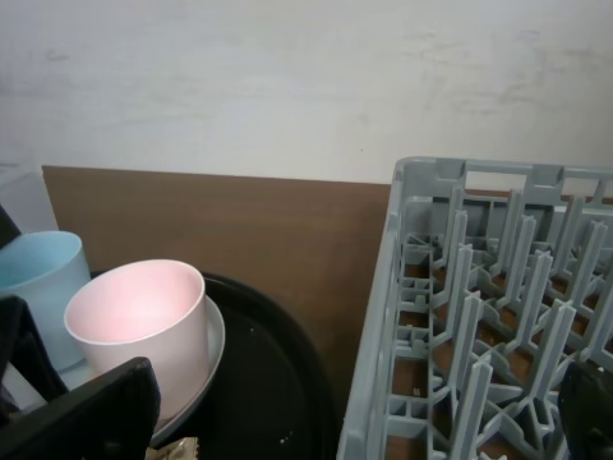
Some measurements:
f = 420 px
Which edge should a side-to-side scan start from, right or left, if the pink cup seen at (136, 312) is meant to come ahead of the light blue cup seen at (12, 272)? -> Right
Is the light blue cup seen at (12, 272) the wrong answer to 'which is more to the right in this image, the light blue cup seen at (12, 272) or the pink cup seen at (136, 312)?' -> Yes
